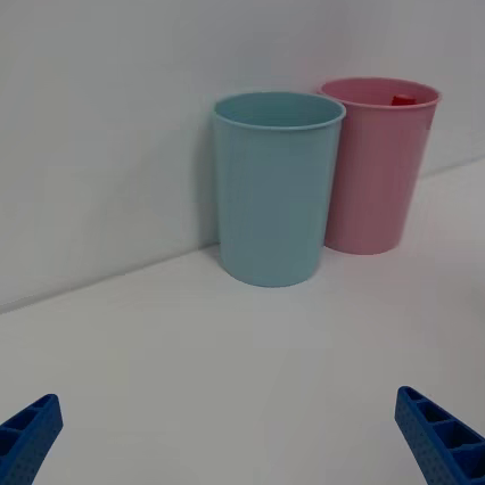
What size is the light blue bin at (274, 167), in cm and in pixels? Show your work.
Real size ≈ 26.2 cm
Edge pixels: (280, 92), (280, 285)
Size in the image = 285 - 92 = 193 px
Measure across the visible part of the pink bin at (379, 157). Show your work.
Real size ≈ 26.4 cm
Edge pixels: (379, 77), (379, 252)
Size in the image = 252 - 77 = 175 px
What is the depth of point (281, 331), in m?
0.536
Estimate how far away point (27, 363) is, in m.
0.500
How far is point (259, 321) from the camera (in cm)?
55.3
